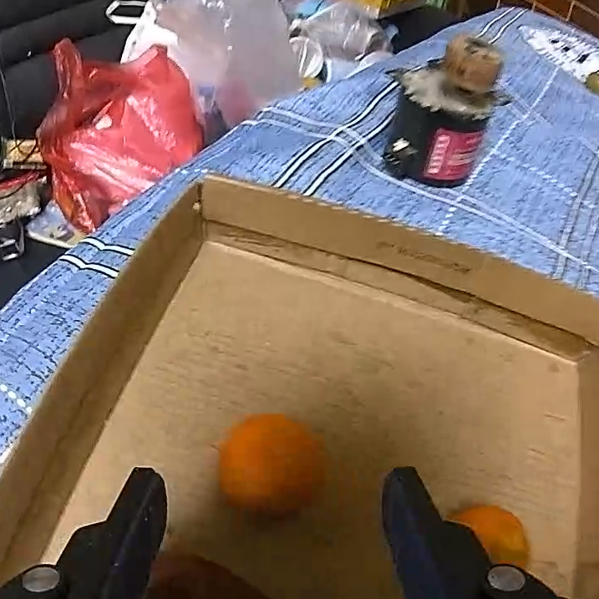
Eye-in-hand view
In reality, the orange seen at <272, 460> is 33 mm wide.
Comparing the orange seen at <272, 460> and the cardboard tray, the more distant object is the cardboard tray.
Between the orange seen at <272, 460> and the cardboard tray seen at <421, 351>, the distance is 93 mm.
